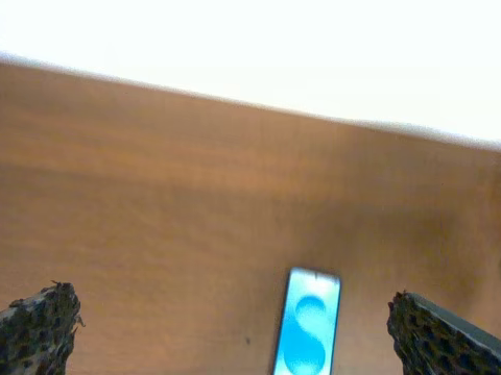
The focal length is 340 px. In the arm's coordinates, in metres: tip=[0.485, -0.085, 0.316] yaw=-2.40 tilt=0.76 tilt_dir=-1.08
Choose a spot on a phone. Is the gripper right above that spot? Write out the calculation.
Phone: pixel (304, 357)
Where the gripper would land: (175, 289)
Offset right in the picture ≈ 0.164 m
Offset up in the picture ≈ -0.082 m
Picture right, in the arm's axes = (cos(yaw), sin(yaw)) = (cos(-2.40), sin(-2.40)) = (-0.737, -0.675)
Picture up, in the arm's axes = (-sin(yaw), cos(yaw)) = (0.675, -0.737)
Move = offset right × picture right + offset up × picture up = 0.164 × (-0.737, -0.675) + (-0.082) × (0.675, -0.737) = (-0.176, -0.050) m
New position = tip + move = (0.485, -0.085) + (-0.176, -0.050) = (0.309, -0.135) m
Length of the move = √((-0.176)² + (-0.050)²) = 0.183 m
Lined up (within 0.02 m)? 0.183 ≥ 0.02, so no
